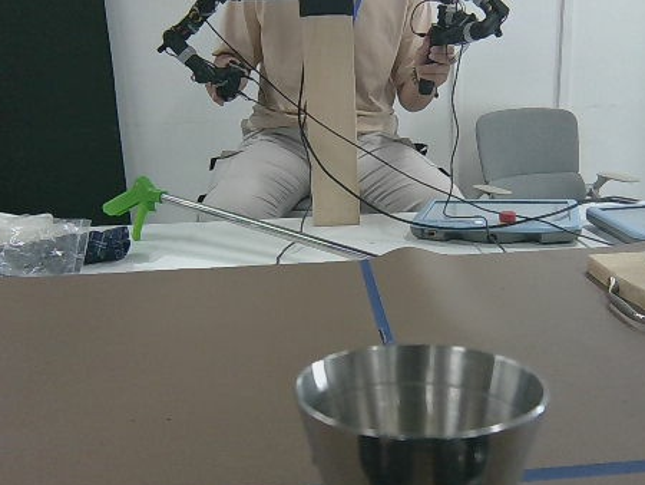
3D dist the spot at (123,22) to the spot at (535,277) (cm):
216.0
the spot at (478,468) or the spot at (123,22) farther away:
spot at (123,22)
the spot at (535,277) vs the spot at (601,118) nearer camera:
spot at (535,277)
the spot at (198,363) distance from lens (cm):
48.4
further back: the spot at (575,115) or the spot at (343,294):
spot at (575,115)
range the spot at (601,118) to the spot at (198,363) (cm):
252.4
